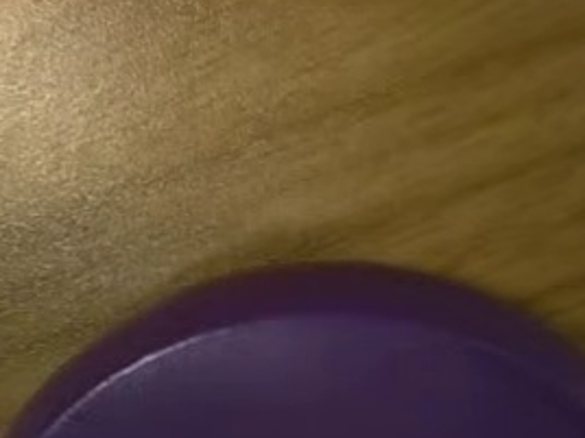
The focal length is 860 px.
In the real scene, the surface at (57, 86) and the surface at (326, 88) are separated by 0.028 m, point to point.
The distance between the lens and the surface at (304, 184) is 0.090 m.
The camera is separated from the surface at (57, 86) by 0.091 m.
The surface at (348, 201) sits 0.090 m from the camera.
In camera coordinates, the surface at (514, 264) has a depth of 0.090 m.
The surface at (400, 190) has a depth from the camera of 0.090 m.
